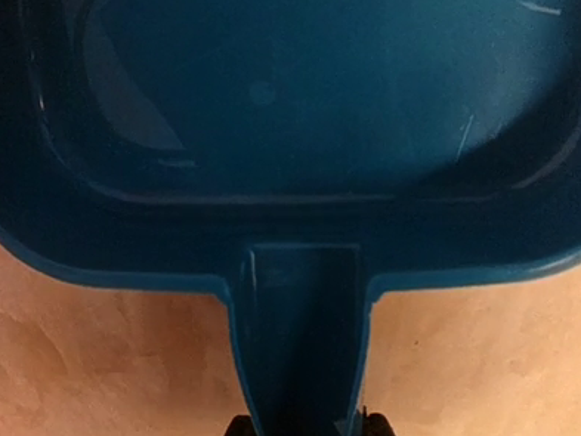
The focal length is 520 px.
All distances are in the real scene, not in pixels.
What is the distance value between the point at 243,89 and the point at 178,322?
50 mm

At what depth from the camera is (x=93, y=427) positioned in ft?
0.39

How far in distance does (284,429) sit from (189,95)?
0.192 ft

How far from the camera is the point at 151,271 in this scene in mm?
68

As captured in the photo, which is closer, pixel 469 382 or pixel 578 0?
pixel 578 0

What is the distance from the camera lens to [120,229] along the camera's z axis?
3.23 inches

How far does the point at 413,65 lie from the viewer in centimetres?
8.4

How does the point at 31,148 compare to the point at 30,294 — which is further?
the point at 30,294

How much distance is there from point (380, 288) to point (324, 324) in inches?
0.55

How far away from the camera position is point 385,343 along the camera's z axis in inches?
4.13

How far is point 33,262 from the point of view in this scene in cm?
6.8

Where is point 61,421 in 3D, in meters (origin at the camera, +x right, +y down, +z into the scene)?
(-0.058, 0.053, 0.119)

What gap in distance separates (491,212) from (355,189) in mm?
24

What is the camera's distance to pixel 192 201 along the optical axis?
9.2 cm

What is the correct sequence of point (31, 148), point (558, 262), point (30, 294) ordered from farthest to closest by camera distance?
point (30, 294) > point (31, 148) > point (558, 262)

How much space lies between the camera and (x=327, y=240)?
7.7cm

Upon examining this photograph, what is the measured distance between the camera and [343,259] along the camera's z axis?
0.07 m

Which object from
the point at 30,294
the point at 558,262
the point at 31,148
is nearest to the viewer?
the point at 558,262

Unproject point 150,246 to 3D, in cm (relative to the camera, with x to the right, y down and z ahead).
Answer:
(-2.1, 0.4, 7.7)

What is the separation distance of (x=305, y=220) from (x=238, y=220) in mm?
11

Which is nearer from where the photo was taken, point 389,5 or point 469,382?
point 389,5

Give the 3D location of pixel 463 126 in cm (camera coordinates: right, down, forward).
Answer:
(3.0, -1.5, 8.5)
